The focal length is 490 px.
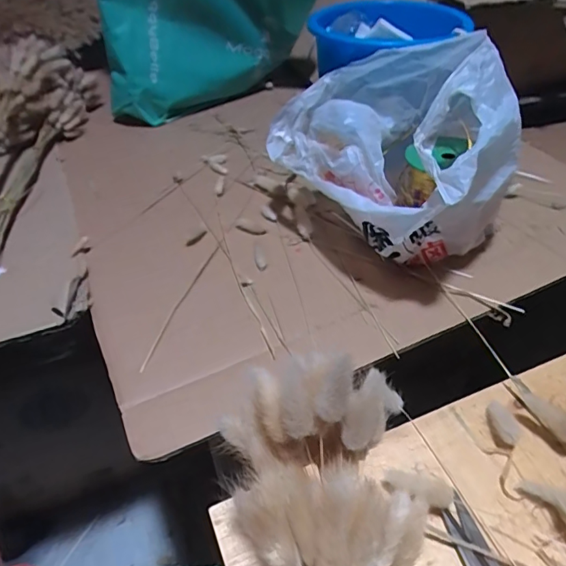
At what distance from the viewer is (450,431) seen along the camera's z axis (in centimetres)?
44.0

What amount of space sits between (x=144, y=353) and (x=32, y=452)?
1.586 feet

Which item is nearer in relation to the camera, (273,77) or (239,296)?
(239,296)

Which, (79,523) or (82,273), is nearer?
(82,273)

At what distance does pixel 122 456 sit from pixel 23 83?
653 millimetres

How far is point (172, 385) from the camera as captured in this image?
45.7 cm

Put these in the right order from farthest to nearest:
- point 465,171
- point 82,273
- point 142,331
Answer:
point 82,273 > point 142,331 > point 465,171

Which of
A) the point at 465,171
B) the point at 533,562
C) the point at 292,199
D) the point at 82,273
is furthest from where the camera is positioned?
the point at 292,199

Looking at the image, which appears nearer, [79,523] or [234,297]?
[234,297]

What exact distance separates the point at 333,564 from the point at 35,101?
80.4 cm

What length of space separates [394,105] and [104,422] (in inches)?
26.20

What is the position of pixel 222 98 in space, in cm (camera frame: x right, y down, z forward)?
(-11.0, -33.6, 88.9)

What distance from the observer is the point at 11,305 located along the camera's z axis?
535 mm

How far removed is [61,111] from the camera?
828mm

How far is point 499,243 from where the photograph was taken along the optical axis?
0.598 m

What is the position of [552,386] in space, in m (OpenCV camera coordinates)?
(0.257, 0.099, 0.467)

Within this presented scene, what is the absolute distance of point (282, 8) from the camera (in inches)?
33.89

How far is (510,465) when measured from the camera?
0.411 meters

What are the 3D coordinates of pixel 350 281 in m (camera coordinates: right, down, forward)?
(0.076, -0.001, 0.553)

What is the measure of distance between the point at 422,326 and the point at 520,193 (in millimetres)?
297

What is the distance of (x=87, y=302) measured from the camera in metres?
0.528

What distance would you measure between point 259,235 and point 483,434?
337 millimetres

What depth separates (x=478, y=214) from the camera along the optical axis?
51.0 centimetres
